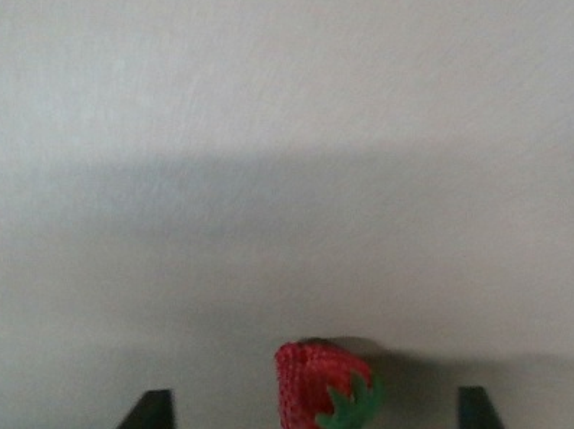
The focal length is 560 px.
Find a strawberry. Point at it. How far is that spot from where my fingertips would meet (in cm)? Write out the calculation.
Where the fingertips would meet: at (316, 403), depth ≈ 16.4 cm
Strawberry: at (328, 389), depth ≈ 17.1 cm
Ahead = object depth - fingertip depth = 17.1 - 16.4 = 0.7 cm
Right of the fingertips ≈ 0.3 cm
Down from the fingertips ≈ -0.2 cm
Straight-line distance = √(ahead² + right² + down²) = √(0.7² + 0.3² + (-0.2)²) = 0.8 cm
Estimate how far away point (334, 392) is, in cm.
17.0
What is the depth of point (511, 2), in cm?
16.4
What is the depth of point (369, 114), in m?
0.178
